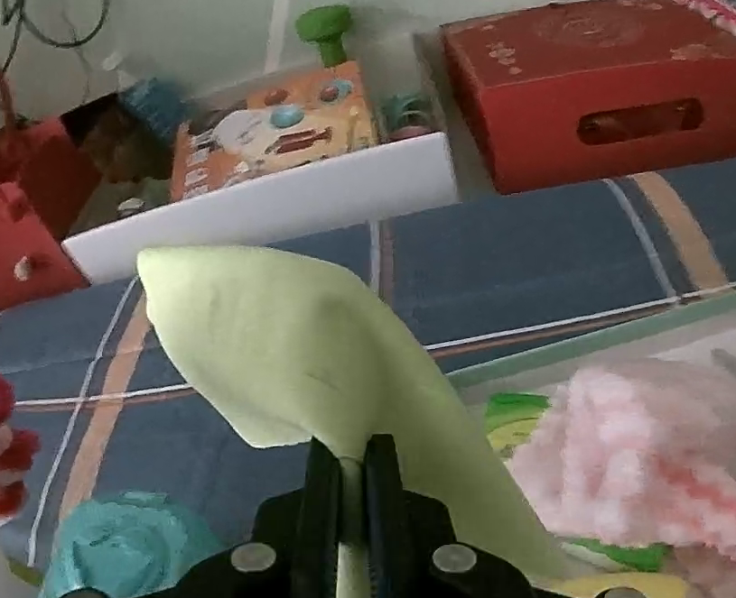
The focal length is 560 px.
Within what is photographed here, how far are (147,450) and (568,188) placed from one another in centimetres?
37.7

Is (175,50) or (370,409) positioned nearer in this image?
(370,409)

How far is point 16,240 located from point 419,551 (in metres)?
0.61

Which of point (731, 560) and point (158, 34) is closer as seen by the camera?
point (731, 560)

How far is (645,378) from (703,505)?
0.201 ft

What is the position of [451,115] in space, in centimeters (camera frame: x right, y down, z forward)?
(10.7, -23.4, 67.6)

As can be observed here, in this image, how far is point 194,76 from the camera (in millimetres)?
719

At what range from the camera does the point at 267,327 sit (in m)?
0.13

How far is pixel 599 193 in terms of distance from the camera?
1.355ft

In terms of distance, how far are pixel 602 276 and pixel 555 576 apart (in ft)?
0.87

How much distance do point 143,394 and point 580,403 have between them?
0.991 feet

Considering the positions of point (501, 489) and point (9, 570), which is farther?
point (9, 570)

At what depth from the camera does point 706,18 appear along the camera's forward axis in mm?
529

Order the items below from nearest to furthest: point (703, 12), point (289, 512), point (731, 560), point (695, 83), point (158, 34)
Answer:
point (289, 512) < point (731, 560) < point (695, 83) < point (703, 12) < point (158, 34)

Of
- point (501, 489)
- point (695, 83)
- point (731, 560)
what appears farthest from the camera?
point (695, 83)

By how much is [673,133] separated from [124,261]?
58.1 cm

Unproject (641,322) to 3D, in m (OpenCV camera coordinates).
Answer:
(0.150, 0.012, 0.279)

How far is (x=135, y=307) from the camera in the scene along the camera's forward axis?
462 mm

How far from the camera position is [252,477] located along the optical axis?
30.9cm

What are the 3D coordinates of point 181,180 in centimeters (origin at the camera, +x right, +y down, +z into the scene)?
(-20.3, -13.0, 57.8)

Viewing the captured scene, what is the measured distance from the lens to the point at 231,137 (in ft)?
1.92

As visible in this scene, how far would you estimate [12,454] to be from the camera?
14.1 cm

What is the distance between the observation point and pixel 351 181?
485 mm
